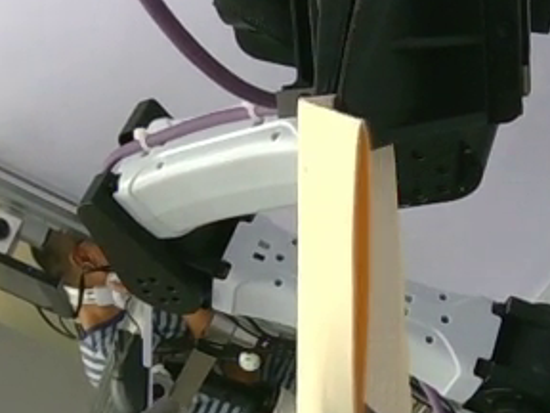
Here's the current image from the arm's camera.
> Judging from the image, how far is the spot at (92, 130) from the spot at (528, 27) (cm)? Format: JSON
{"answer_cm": 70.8}
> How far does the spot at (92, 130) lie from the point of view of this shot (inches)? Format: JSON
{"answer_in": 35.8}
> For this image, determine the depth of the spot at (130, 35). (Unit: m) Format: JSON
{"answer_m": 0.848}
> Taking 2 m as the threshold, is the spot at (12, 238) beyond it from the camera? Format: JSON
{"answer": false}
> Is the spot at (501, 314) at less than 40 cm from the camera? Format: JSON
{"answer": false}
